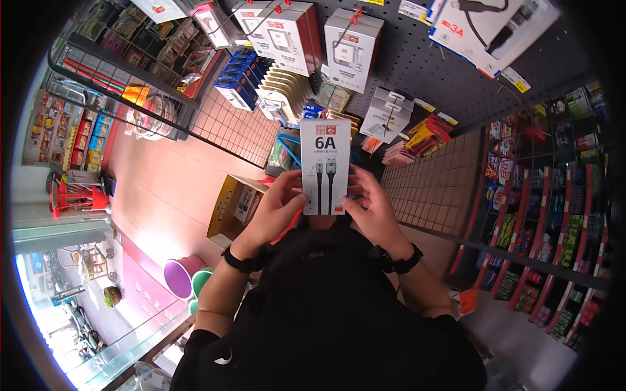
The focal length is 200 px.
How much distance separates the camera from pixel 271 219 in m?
0.323

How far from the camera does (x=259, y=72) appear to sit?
0.526 m

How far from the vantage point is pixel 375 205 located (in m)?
0.330

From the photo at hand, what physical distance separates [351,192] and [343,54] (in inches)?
10.28

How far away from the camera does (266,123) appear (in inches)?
42.00

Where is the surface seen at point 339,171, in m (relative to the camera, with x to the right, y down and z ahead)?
(0.040, -0.043, 0.342)

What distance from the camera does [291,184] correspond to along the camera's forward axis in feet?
1.276

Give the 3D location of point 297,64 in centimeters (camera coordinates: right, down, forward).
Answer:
(-4.0, -28.2, 35.9)

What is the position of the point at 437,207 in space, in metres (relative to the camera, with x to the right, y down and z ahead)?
(0.343, 0.030, 0.498)

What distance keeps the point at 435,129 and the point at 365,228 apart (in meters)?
0.350

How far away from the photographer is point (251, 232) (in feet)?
1.055

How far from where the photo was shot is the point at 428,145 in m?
0.519

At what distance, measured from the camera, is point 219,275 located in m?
0.329

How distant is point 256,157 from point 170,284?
120.9 cm

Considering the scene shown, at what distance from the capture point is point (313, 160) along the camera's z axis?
1.088 feet
